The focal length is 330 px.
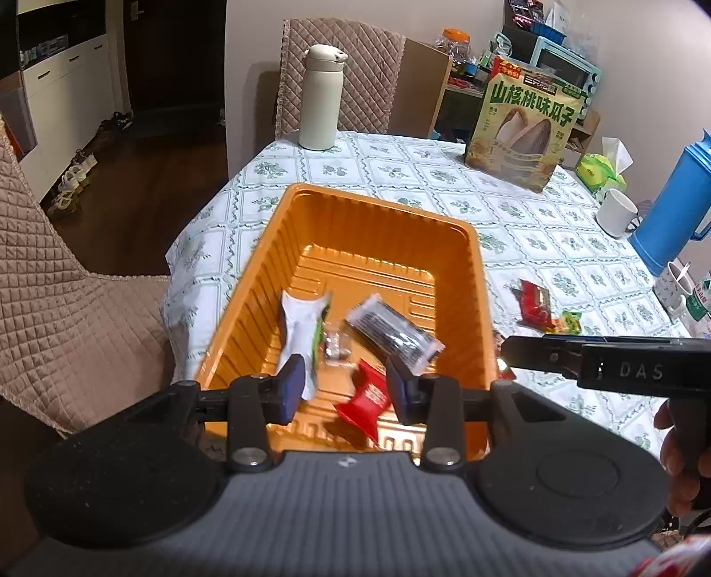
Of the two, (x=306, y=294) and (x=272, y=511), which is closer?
(x=272, y=511)

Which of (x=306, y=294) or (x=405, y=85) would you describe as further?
(x=405, y=85)

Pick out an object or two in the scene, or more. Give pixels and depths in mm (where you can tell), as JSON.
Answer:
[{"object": "large sunflower-seed bag", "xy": [527, 129], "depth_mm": 505}, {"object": "cup", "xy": [676, 284]}, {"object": "orange tray", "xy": [478, 284], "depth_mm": 296}, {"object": "black-and-clear packet", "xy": [393, 333]}, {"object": "blue jug", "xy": [676, 200]}, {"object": "cream bottle", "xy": [319, 100], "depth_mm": 485}]

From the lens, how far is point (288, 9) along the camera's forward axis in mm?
929

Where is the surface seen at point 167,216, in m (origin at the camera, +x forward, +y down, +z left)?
(1.460, -0.322, 0.894)

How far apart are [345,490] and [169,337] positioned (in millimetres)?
353

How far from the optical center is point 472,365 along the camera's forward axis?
0.828 feet

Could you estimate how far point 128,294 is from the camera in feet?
2.19

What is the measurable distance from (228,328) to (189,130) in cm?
245.0

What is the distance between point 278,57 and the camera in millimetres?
1087

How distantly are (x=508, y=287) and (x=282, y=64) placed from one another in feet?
3.33

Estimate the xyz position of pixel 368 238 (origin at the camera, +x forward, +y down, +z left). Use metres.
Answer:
(0.371, -0.048, -0.024)

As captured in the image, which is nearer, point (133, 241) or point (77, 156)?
point (133, 241)

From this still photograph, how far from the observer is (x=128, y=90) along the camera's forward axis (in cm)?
208.7

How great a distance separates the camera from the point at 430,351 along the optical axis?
0.29m

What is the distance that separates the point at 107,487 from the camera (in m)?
0.04

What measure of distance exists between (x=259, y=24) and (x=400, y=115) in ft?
2.30

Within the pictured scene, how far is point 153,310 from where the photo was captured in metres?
0.65
